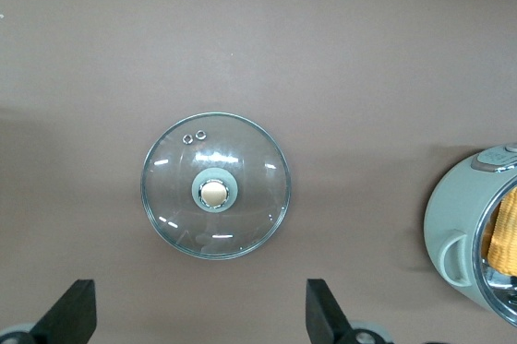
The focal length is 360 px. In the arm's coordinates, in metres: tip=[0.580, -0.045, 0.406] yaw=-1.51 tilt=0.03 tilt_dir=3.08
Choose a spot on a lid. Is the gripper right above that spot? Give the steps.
Lid: pixel (216, 181)
Spot straight below the gripper: (219, 162)
Offset right in the picture ≈ -0.005 m
Offset up in the picture ≈ -0.027 m
Picture right, in the arm's axes = (cos(yaw), sin(yaw)) = (cos(-1.51), sin(-1.51)) = (0.061, -0.998)
Picture up, in the arm's axes = (-sin(yaw), cos(yaw)) = (0.998, 0.061)
Move = offset right × picture right + offset up × picture up = -0.005 × (0.061, -0.998) + (-0.027) × (0.998, 0.061) = (-0.027, 0.003) m
Target = tip + move = (0.580, -0.045) + (-0.027, 0.003) = (0.553, -0.042) m
Distance to move = √((-0.027)² + 0.003²) = 0.027 m
Lined up (within 0.02 m)? 0.027 ≥ 0.02, so no
